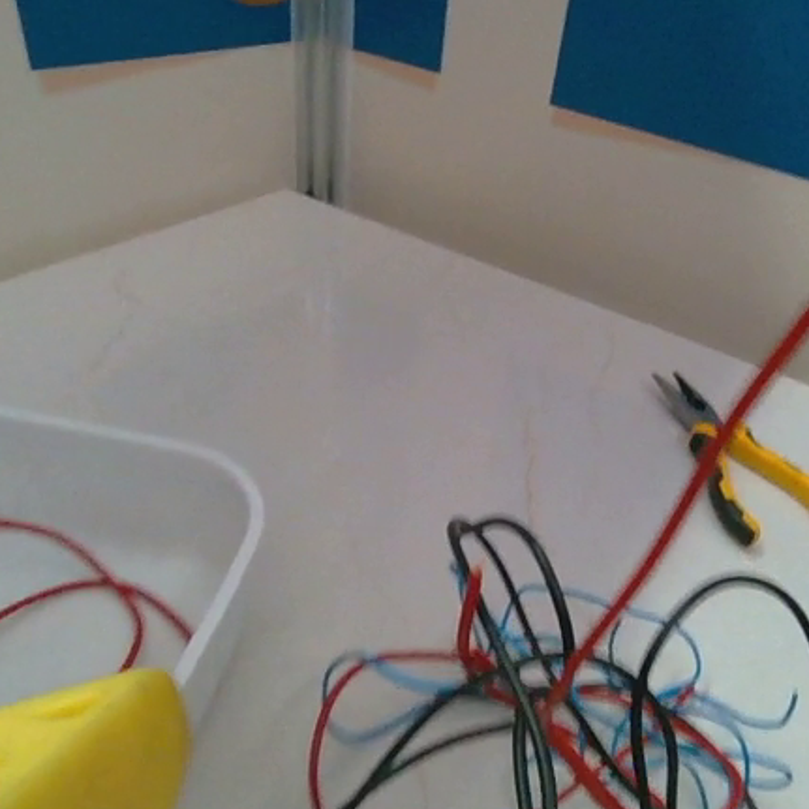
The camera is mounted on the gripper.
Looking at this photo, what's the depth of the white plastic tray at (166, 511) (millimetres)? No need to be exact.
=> Approximately 322 millimetres.
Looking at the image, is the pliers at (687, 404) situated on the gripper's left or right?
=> Right.
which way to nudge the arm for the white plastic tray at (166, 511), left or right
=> Going by the photo, left.
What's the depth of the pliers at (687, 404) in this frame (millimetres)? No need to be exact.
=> It's 491 millimetres away.
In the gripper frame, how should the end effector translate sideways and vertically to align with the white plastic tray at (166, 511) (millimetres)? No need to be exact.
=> You'd move 149 millimetres to the left and 99 millimetres down.
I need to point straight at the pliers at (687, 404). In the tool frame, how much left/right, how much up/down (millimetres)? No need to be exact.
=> To line the gripper up with the pliers at (687, 404) in its own frame, it should move 121 millimetres to the right and 125 millimetres down.
